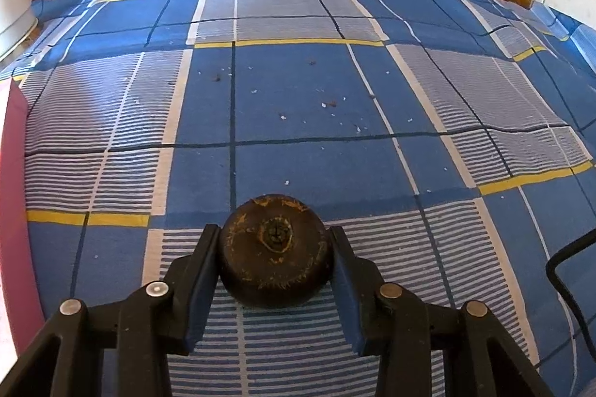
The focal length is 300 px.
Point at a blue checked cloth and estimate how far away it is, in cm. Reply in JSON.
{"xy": [467, 132], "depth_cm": 17.2}
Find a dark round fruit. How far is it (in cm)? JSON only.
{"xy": [275, 257], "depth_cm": 9.6}
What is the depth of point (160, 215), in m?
0.134
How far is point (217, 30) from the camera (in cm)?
24.7
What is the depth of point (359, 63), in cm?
21.7
